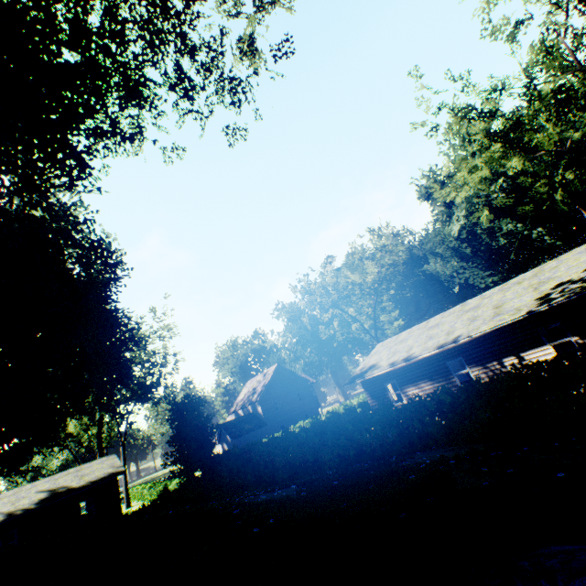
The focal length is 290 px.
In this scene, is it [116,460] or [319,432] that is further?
[116,460]

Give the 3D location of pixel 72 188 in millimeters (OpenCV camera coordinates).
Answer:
(-11009, -5241, 14648)

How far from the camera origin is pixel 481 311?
17781mm

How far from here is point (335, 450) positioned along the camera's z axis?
12383 mm

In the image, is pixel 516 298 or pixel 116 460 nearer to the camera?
pixel 516 298

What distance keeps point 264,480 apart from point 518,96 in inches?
1326

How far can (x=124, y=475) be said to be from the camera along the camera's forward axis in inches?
1626

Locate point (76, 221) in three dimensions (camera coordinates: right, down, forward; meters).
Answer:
(-15.64, -5.19, 21.16)

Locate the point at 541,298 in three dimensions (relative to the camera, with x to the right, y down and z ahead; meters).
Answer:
(11.96, 0.29, 14.10)

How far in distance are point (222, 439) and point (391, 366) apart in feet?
107

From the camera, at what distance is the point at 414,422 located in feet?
31.3

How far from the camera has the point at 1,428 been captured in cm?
2331

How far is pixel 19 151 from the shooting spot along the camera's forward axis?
1258cm

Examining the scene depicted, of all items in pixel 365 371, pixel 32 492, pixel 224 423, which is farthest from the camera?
pixel 224 423

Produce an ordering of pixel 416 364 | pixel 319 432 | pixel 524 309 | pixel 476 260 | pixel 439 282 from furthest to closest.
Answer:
pixel 439 282
pixel 476 260
pixel 416 364
pixel 524 309
pixel 319 432

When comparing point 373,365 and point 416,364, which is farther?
point 373,365

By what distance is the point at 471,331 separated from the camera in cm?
1603

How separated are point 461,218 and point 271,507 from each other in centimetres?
5634

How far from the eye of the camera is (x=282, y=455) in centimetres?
1543

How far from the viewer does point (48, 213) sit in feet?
41.5

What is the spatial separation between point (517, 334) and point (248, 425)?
1415 inches

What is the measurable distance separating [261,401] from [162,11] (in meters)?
42.3

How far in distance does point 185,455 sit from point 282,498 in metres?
20.7
